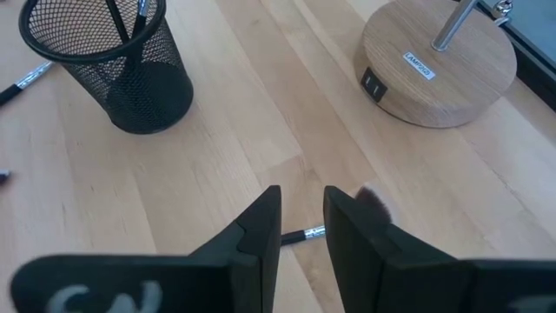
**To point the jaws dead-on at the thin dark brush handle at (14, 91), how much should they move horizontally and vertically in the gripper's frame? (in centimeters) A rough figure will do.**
left 26 cm, up 2 cm

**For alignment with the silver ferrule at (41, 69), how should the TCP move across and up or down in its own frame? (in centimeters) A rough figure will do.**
left 25 cm, up 4 cm

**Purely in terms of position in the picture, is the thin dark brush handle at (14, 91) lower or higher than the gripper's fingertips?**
higher

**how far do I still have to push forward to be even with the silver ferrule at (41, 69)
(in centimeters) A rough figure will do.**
20 cm

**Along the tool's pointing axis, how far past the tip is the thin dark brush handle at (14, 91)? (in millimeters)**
178 mm

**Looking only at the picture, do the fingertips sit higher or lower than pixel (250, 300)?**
higher

